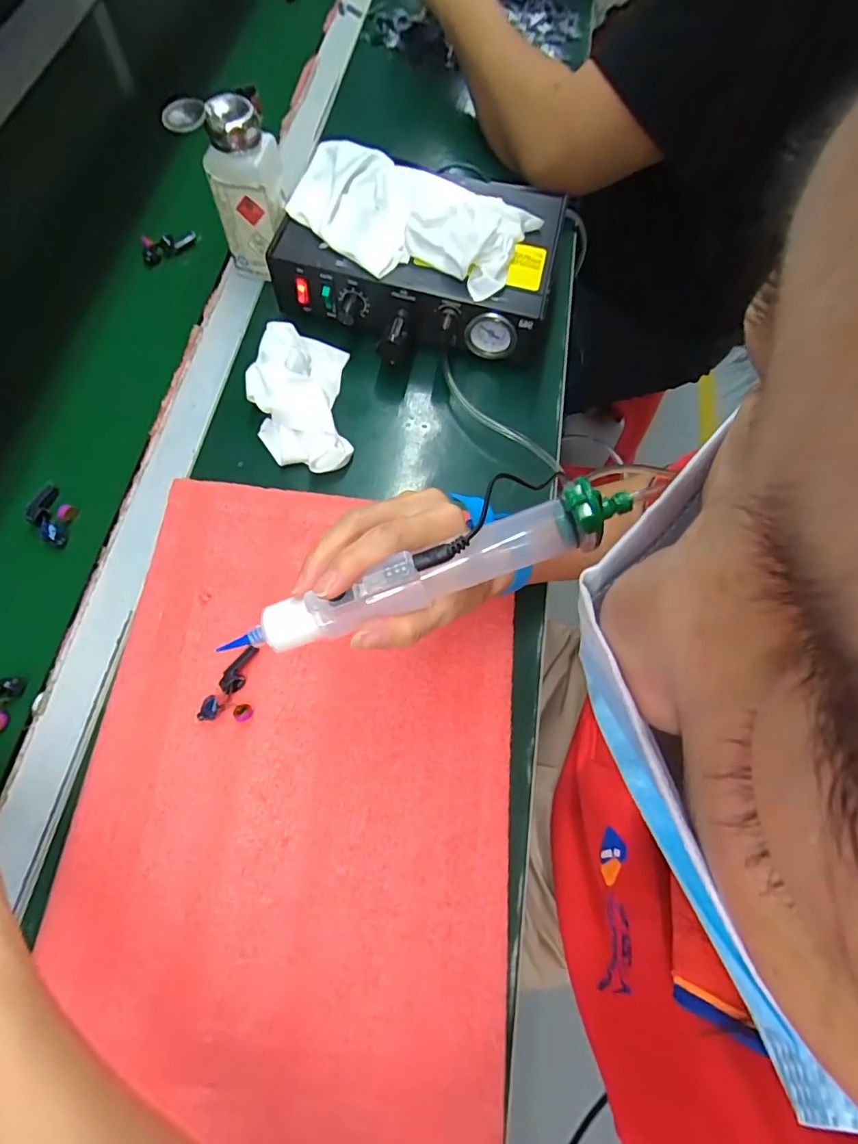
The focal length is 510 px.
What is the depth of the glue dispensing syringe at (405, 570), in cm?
23.6
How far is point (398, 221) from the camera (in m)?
0.416
